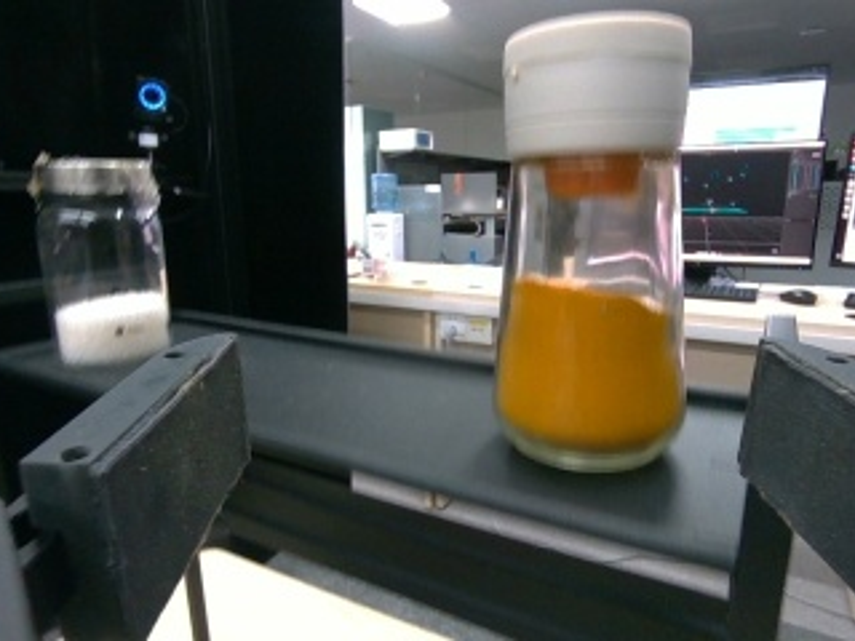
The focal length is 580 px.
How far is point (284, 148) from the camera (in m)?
1.505
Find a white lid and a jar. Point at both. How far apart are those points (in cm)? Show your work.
White lid: at (597, 65), depth ~ 15.3 cm
Jar: at (94, 193), depth ~ 27.2 cm
Difference in the image plane ~ 20.3 cm
Depth difference = 27.2 - 15.3 = 11.9 cm
Distance = sqrt(difference in the image plane**2 + depth difference**2) = sqrt(20.3**2 + 11.9**2) = 23.5 cm
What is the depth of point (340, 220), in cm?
166.7
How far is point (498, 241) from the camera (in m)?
5.278
